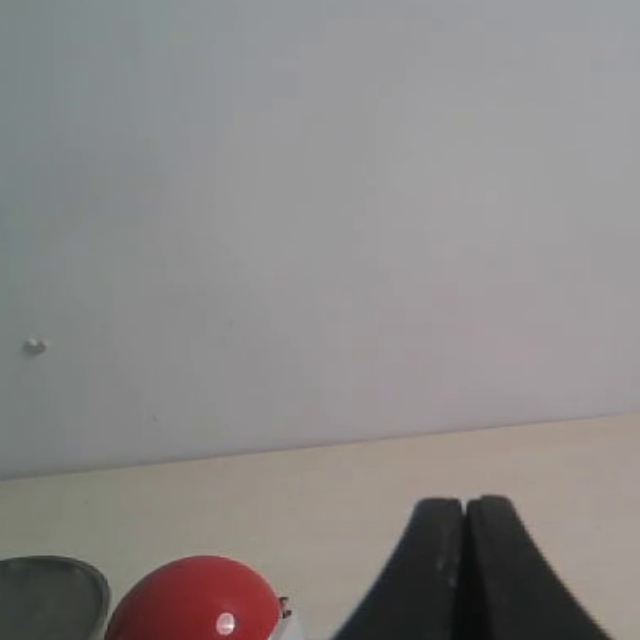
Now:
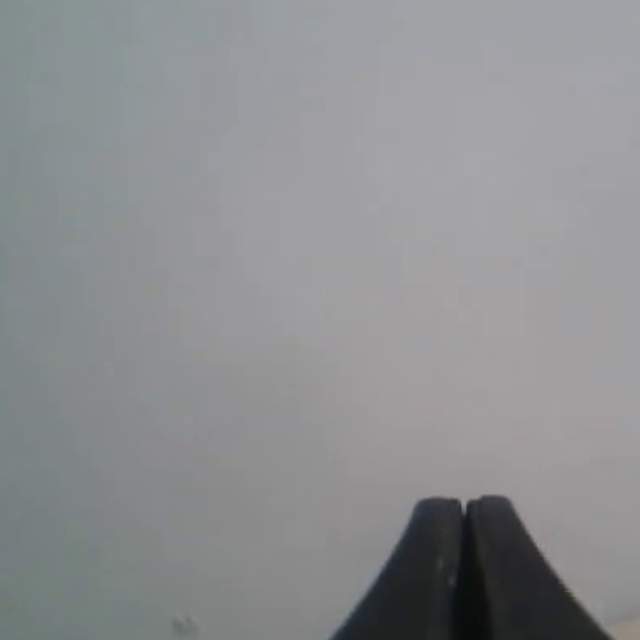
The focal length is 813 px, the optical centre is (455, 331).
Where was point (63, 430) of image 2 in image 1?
out of view
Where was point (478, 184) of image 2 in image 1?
out of view
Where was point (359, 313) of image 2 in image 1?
[266, 12]
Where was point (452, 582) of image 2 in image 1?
on the gripper
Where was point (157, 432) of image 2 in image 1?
[16, 77]
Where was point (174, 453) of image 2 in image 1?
[29, 106]
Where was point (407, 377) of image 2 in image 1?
[298, 99]
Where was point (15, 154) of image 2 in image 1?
out of view
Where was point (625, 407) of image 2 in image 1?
[503, 195]
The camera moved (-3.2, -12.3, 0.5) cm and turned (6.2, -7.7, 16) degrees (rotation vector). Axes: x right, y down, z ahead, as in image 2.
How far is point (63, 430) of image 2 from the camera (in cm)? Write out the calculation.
Same point in image 1: out of view, so can't triangulate
Depth by eye ≈ 69.4 cm
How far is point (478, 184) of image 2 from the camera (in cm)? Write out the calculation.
Same point in image 1: out of view, so can't triangulate
Depth by eye ≈ 62.6 cm
